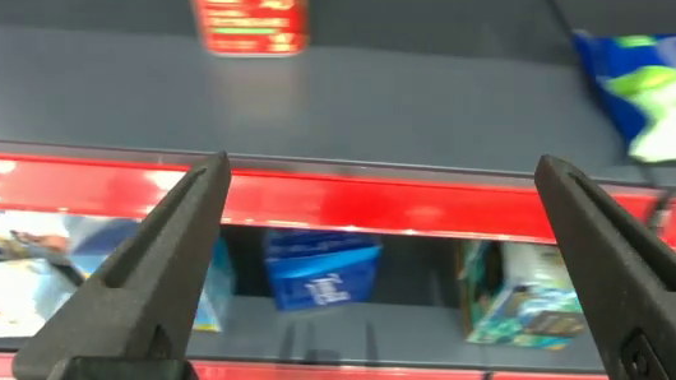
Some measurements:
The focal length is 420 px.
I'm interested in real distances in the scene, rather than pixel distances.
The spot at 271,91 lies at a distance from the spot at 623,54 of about 11 in.
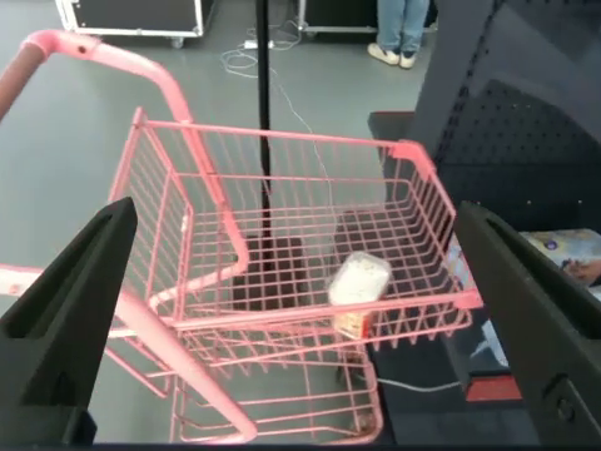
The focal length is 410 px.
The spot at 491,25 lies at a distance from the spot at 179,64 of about 77 in.
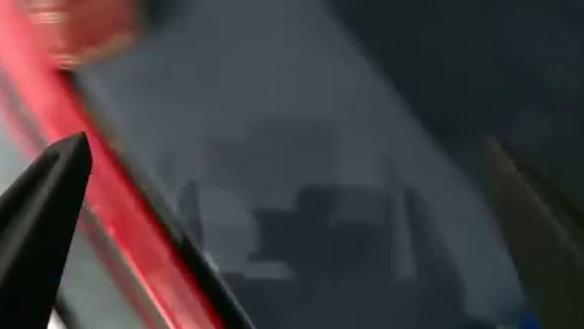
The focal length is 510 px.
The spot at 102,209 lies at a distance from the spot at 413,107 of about 7 in.
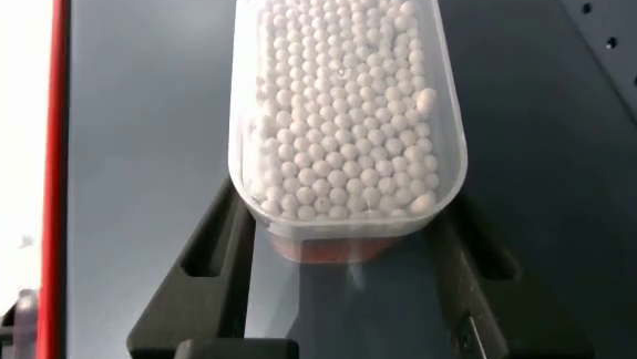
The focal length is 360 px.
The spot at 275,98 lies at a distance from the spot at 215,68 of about 5 in.
